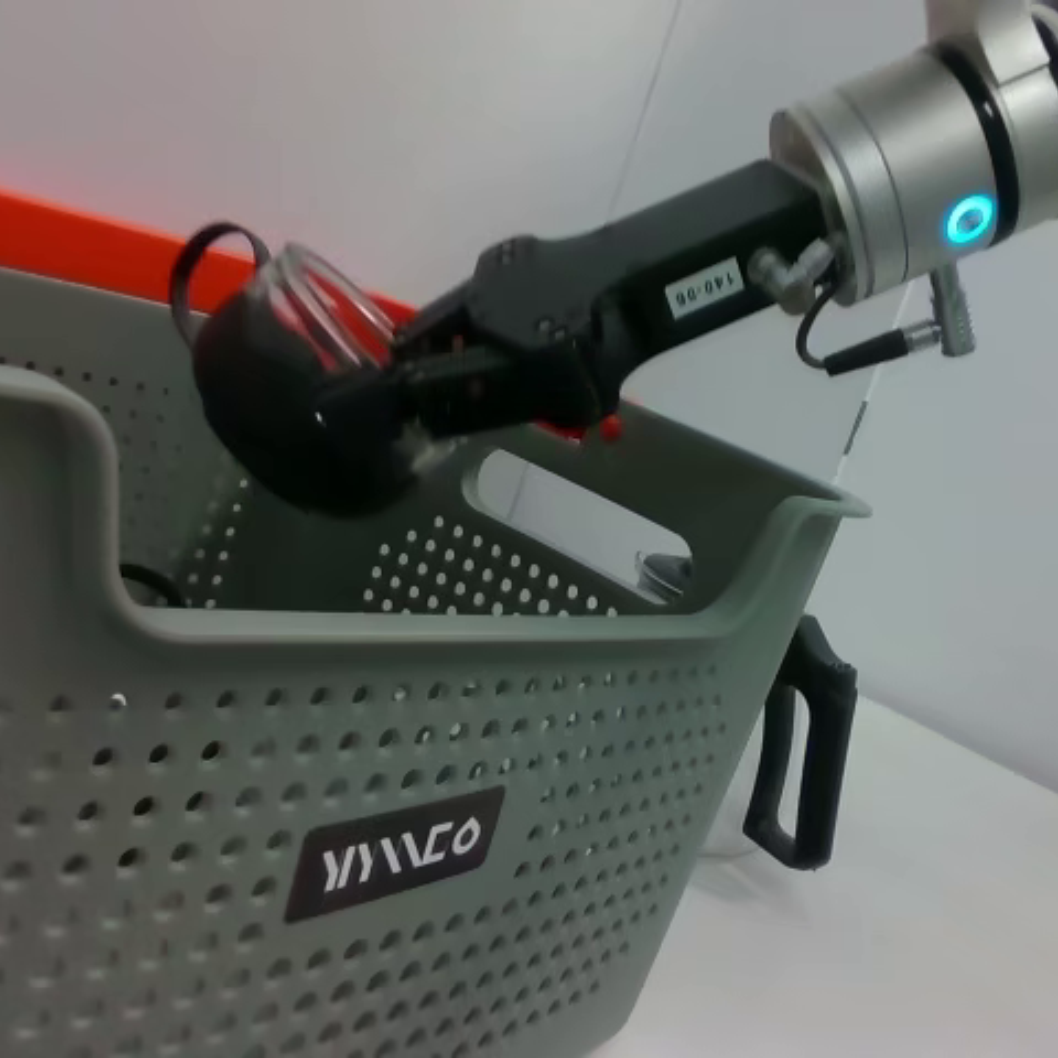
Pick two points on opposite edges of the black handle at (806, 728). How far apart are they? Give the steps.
Actual span ≈ 10.0 cm
Edges: (783, 862), (823, 637)
Span in the image = √((823 - 783)² + (862 - 637)²) = 229 px
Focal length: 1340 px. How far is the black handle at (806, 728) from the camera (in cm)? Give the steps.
Depth = focal length · actual span / span in the image = 1340 · 10.0 / 229 = 58.5 cm
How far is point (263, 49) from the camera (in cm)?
48.8
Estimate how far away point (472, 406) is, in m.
0.382
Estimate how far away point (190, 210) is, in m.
0.489
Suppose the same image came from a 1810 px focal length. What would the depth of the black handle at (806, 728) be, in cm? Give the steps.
Depth = focal length · actual span / span in the image = 1810 · 10.0 / 229 = 79.0 cm
